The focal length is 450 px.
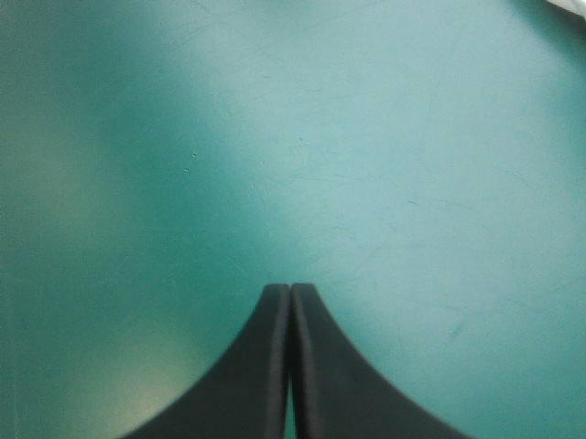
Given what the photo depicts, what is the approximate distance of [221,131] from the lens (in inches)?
14.48

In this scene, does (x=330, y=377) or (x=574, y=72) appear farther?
(x=574, y=72)

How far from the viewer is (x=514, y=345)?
0.31 metres

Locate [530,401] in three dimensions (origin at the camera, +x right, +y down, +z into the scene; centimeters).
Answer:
(15.7, 13.4, 29.8)

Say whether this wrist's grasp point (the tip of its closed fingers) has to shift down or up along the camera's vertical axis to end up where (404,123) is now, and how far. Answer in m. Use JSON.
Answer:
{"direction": "up", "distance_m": 0.089}

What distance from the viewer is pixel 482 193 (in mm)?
335

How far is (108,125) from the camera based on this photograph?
1.242 feet

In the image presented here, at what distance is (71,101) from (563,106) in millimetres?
393

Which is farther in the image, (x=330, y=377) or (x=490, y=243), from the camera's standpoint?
(x=490, y=243)

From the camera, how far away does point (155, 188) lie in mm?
361

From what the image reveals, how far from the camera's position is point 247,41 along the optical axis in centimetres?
38.6

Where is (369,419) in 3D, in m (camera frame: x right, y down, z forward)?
(0.011, 0.030, 0.062)

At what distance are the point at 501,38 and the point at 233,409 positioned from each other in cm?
38.0

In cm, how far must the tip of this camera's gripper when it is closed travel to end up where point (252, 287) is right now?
21.9

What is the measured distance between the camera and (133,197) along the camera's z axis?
0.36 meters

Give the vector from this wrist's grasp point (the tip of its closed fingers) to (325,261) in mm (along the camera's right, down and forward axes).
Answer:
(25, 16, 213)

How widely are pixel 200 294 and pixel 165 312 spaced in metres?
0.03

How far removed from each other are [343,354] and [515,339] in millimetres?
275

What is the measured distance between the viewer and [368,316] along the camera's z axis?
32.1cm

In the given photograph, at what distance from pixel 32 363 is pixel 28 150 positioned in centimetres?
16.9

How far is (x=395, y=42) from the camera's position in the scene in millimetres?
372

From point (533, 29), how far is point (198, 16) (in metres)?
0.28

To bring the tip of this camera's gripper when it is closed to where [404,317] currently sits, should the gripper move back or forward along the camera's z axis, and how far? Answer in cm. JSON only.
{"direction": "forward", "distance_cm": 19.9}

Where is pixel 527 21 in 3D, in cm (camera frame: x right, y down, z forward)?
(19.0, -14.0, 36.4)
